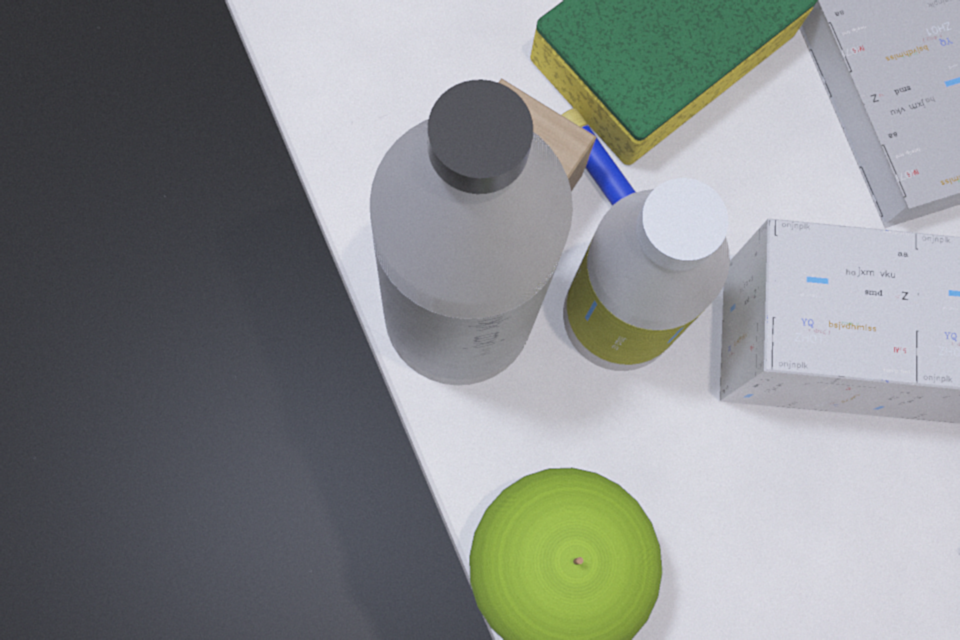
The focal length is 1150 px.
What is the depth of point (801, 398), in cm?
50.3
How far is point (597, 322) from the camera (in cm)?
47.2
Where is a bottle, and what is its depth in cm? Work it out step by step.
Location: (648, 274)
Edges: (598, 225), (696, 318)
Apparent size = √((696 − 598)² + (318 − 225)²) = 135 px
Physical size ≈ 5.1 cm
Depth = focal length × physical size / apparent size = 1150 × 5.1 / 135 = 43.4 cm
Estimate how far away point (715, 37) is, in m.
0.529
